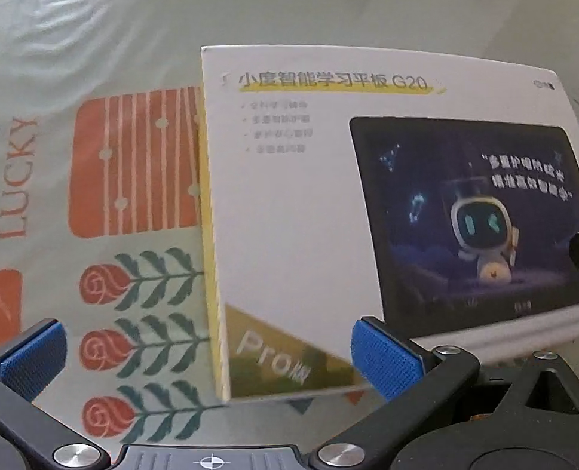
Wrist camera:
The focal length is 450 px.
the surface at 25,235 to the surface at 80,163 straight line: 2.3 in
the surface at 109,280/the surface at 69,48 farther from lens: the surface at 69,48
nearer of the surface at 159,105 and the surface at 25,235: the surface at 25,235
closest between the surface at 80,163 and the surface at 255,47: the surface at 255,47
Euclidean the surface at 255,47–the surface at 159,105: 3.7 in
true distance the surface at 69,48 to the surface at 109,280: 7.3 in
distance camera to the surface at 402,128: 8.8 in
